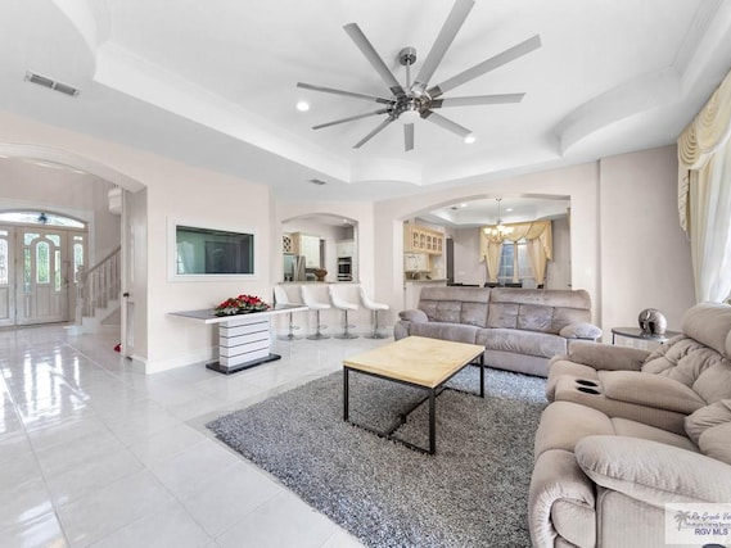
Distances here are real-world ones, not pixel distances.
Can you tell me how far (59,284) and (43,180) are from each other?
7.55 feet

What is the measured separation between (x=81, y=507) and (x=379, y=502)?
58.7 inches

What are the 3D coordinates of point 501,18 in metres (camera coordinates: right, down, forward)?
(0.90, -1.71, 2.09)

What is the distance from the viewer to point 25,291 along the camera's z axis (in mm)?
6094

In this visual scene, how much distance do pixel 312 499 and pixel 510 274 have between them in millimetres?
8729

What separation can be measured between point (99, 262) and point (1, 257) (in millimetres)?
1836

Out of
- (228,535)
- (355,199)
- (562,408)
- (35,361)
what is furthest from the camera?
(355,199)

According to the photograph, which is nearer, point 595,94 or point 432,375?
point 432,375

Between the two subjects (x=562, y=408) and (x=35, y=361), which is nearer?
(x=562, y=408)

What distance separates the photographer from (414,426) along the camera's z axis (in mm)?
2288

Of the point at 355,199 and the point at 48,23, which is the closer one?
the point at 48,23

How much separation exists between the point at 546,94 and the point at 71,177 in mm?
9064

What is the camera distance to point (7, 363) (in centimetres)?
358

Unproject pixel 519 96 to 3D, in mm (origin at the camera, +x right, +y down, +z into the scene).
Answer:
(1168, -1355, 2392)

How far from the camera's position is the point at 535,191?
15.0 ft

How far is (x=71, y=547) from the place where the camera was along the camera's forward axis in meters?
1.23

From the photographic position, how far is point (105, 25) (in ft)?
6.47

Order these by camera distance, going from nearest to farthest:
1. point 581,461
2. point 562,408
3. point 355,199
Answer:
1. point 581,461
2. point 562,408
3. point 355,199

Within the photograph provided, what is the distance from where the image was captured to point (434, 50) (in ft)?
6.29

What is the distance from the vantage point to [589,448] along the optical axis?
102 cm

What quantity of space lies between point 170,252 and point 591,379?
4.29 m

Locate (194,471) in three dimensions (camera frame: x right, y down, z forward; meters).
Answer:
(-1.01, 1.16, 1.73)

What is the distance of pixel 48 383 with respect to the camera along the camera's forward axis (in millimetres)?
3004
